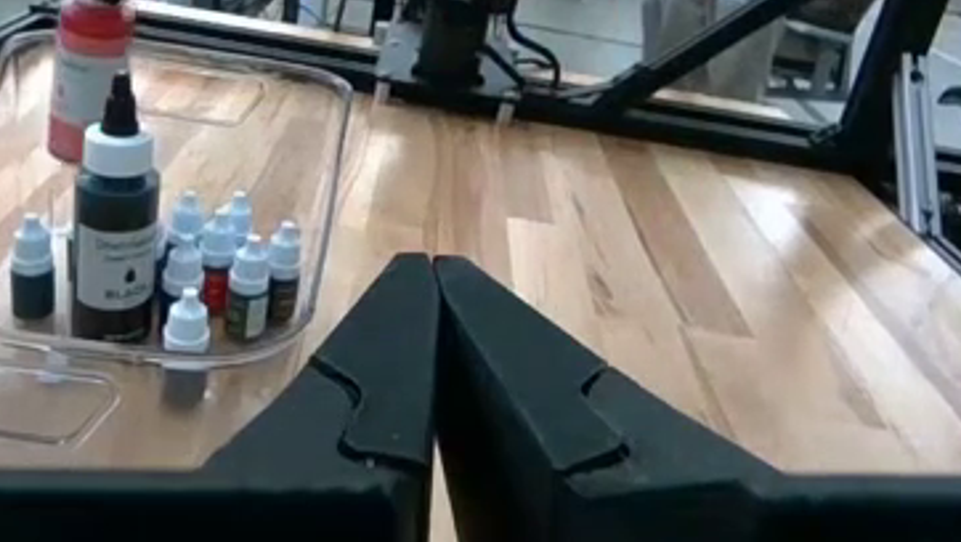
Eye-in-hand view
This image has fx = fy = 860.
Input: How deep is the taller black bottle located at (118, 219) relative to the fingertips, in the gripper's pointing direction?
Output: The taller black bottle located at (118, 219) is 23.6 cm ahead.
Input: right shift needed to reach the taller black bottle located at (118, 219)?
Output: nope
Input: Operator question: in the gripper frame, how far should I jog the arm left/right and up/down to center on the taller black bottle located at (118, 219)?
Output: The in-plane displacement from the gripper axis to the taller black bottle located at (118, 219) amounts to 11.6 cm left and 9.5 cm down.
